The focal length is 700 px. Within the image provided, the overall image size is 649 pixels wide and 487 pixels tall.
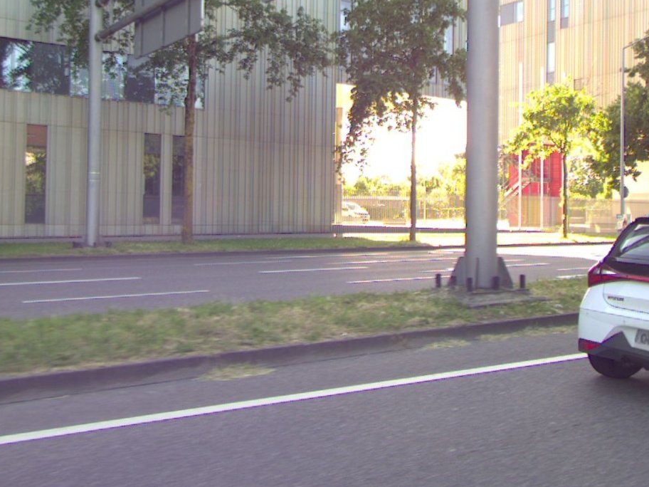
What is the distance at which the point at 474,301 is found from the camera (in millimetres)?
8344

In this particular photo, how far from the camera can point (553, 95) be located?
3341 centimetres

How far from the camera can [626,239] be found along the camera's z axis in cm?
516

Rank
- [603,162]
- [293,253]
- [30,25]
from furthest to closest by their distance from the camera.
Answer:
1. [603,162]
2. [30,25]
3. [293,253]

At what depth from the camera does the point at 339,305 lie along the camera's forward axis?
762 centimetres

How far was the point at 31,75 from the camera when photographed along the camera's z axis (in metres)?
25.5

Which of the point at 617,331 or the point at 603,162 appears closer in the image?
the point at 617,331

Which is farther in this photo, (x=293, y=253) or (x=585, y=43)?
(x=585, y=43)

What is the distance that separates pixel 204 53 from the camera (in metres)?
25.0

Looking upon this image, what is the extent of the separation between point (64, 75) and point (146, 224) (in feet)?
21.9

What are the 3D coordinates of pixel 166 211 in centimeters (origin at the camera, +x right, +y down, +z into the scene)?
(-675, -128, 2925)

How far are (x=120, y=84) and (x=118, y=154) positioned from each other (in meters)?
2.83

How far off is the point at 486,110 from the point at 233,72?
932 inches

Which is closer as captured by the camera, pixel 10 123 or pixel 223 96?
pixel 10 123

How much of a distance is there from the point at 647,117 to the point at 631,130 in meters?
1.46

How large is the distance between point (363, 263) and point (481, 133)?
804cm

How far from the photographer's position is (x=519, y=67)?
2493 inches

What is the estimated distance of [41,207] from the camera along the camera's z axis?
26.0 metres

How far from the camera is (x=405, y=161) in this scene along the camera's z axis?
2841cm

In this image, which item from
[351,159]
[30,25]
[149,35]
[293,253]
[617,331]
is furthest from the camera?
[351,159]

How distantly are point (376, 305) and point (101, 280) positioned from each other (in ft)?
19.3

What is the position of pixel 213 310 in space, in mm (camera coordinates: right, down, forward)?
(-1139, 649, 7164)

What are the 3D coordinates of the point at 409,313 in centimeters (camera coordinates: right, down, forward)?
(85, 68, 738)
